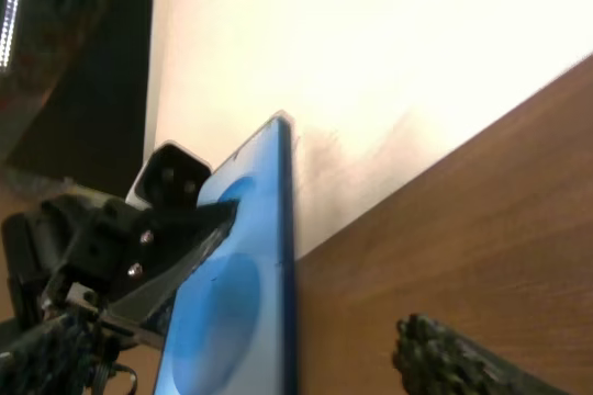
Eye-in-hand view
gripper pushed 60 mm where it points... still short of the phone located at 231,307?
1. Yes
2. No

2

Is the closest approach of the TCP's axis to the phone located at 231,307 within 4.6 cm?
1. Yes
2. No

1

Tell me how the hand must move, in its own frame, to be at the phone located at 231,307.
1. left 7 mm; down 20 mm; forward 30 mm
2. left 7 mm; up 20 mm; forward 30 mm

1

